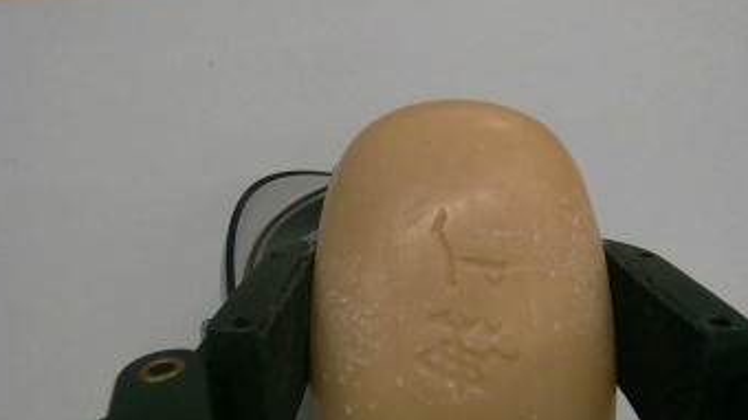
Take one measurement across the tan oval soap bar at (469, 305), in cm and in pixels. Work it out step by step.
Actual size ~ 5.0 cm
Opposite edges: (313, 305), (608, 305)
Size in the image = 608 - 313 = 295 px
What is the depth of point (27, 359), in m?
0.164
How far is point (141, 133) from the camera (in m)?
0.218
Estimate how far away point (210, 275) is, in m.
0.183
